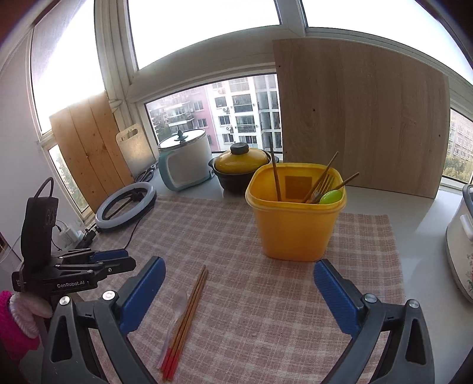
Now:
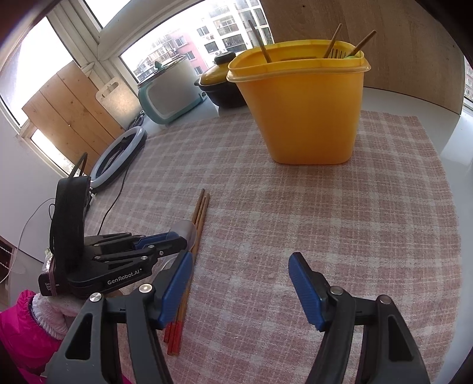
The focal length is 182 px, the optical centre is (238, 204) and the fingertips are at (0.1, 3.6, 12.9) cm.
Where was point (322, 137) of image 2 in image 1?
[301, 246]
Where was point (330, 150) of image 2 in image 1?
[306, 254]
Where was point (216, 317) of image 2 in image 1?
[211, 358]
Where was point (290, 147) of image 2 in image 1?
[278, 249]
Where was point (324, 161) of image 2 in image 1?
[302, 259]
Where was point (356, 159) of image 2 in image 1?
[326, 257]
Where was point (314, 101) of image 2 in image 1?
[300, 227]
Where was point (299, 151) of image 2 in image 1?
[284, 252]
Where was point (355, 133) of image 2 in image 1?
[329, 239]
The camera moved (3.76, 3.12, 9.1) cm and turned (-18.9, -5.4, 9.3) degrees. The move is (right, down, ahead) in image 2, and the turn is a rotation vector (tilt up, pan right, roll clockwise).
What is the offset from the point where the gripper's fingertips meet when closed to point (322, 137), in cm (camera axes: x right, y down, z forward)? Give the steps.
Match in image 1: (301, 246)
Lens distortion: too large to triangulate
Depth ≈ 17.4 cm
Right of the camera ≈ 9.2 cm
Down from the camera ≈ -7.3 cm
Offset = (right, down, depth) − fingertips = (9.2, -7.3, 17.4) − (0.1, 3.6, 12.9) = (9.1, -10.9, 4.5) cm
Between the fingers? no
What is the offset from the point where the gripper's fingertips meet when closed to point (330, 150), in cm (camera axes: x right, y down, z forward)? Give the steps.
Match in image 1: (306, 254)
Lens distortion: too large to triangulate
Depth ≈ 19.0 cm
Right of the camera ≈ 10.9 cm
Down from the camera ≈ -6.4 cm
Offset = (right, down, depth) − fingertips = (10.9, -6.4, 19.0) − (0.1, 3.6, 12.9) = (10.8, -10.0, 6.1) cm
Between the fingers? no
